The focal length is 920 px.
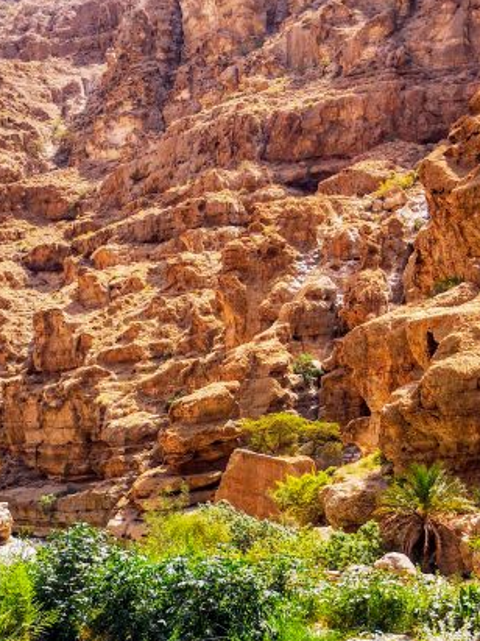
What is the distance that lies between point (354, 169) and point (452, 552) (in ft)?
125

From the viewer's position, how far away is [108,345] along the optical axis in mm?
52716

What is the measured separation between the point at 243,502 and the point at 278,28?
168ft

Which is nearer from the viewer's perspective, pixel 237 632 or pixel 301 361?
pixel 237 632

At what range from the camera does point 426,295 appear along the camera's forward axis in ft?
120

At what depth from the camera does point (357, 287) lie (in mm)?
45378

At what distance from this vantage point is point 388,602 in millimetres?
14484

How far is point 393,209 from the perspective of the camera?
5147cm

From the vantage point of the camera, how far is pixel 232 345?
160ft

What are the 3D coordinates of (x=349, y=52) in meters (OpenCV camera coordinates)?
(7.60, -18.22, 66.53)

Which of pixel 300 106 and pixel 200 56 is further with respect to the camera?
pixel 200 56

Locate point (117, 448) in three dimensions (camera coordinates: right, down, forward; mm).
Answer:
(-6339, 6685, 47177)

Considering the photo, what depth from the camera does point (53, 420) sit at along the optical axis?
50208mm

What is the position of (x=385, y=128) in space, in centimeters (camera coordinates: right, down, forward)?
(930, -1198, 6075)

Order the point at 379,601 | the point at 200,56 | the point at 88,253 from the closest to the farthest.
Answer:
the point at 379,601 → the point at 88,253 → the point at 200,56

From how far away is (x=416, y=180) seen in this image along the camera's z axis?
52.5 metres

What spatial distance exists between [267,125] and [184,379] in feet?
75.3

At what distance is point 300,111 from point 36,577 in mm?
54670

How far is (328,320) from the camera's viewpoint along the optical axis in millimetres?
46433

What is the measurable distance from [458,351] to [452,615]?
15.4 meters

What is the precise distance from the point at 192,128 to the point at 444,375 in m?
43.5

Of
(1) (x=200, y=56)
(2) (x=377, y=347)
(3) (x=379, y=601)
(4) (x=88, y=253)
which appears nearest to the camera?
(3) (x=379, y=601)

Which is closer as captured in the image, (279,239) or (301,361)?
(301,361)
